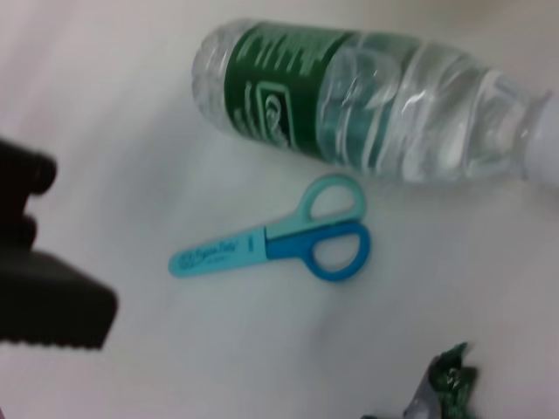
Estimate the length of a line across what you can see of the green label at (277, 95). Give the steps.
True span ≈ 5.2 cm
Edges: (265, 140), (296, 26)
Apparent span = √((296 - 265)² + (140 - 26)²) = 118 px
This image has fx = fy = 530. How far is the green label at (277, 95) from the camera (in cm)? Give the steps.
Depth = focal length × true span / apparent span = 530 × 5.2 / 118 = 23.4 cm
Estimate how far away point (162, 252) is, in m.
0.314
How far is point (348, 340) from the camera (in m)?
0.239
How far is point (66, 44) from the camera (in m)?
0.429
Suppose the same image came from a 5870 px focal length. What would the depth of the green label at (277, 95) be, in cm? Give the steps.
Depth = focal length × true span / apparent span = 5870 × 5.2 / 118 = 258.7 cm
